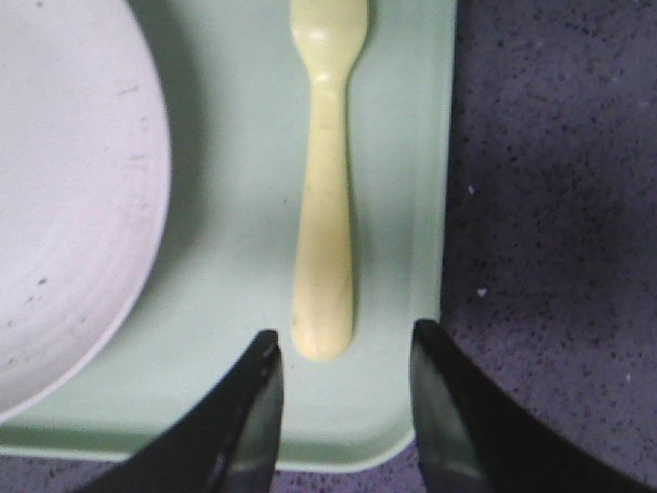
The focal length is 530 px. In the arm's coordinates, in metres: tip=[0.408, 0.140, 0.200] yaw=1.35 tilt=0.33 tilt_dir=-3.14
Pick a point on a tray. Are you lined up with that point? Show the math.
Tray: at (234, 81)
Going straight down, the gripper lands at: (371, 299)
Offset right in the image ≈ -0.048 m
Offset up in the image ≈ 0.080 m
Image right, in the arm's axes = (cos(yaw), sin(yaw)) = (cos(1.35), sin(1.35)) = (0.219, 0.976)
Image up, in the arm's axes = (-sin(yaw), cos(yaw)) = (-0.976, 0.219)
Move = offset right * image right + offset up * image up = -0.048 * (0.219, 0.976) + 0.080 * (-0.976, 0.219) = (-0.089, -0.029) m
Goal = tip + move = (0.408, 0.140) + (-0.089, -0.029) = (0.319, 0.111) m
Distance to move = sqrt((-0.089)^2 + (-0.029)^2) = 0.094 m
Lined up (within 0.02 m)? 0.094 >= 0.02, so no
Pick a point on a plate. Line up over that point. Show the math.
Plate: at (84, 132)
Going straight down, the gripper lands at: (371, 299)
Offset right in the image ≈ -0.101 m
Offset up in the image ≈ 0.063 m
Image right, in the arm's axes = (cos(yaw), sin(yaw)) = (cos(1.35), sin(1.35)) = (0.219, 0.976)
Image up, in the arm's axes = (-sin(yaw), cos(yaw)) = (-0.976, 0.219)
Move = offset right * image right + offset up * image up = -0.101 * (0.219, 0.976) + 0.063 * (-0.976, 0.219) = (-0.084, -0.085) m
Goal = tip + move = (0.408, 0.140) + (-0.084, -0.085) = (0.324, 0.055) m
Distance to move = sqrt((-0.084)^2 + (-0.085)^2) = 0.120 m
Lined up before the move (within 0.02 m)? 0.120 >= 0.02, so no
